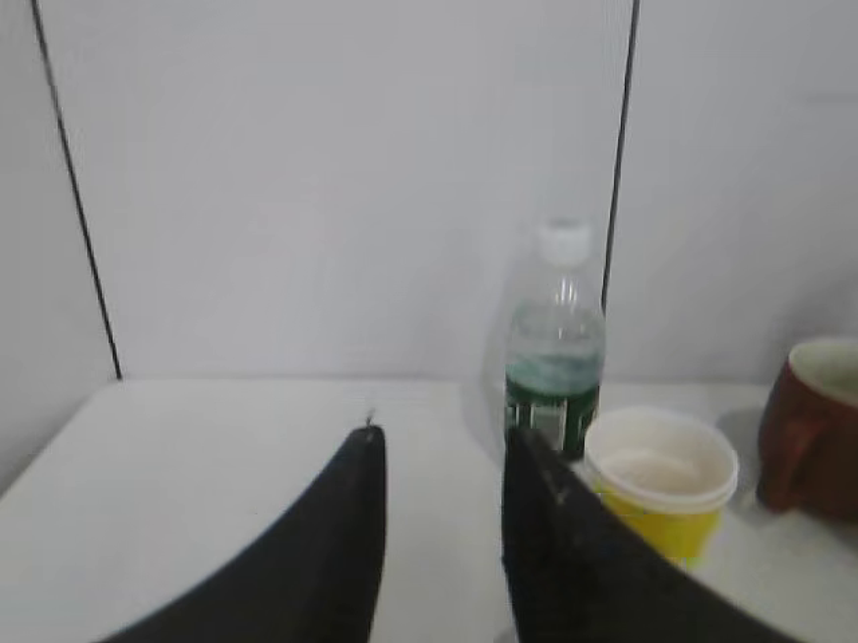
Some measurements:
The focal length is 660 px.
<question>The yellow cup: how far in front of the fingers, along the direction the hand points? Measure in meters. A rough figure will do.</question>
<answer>Roughly 0.20 m.</answer>
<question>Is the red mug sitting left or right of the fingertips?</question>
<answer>Right, I think.</answer>
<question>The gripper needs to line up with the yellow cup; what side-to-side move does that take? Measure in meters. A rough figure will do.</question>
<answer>0.12 m right.</answer>
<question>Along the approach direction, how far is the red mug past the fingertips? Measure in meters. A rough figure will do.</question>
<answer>About 0.22 m, forward only.</answer>
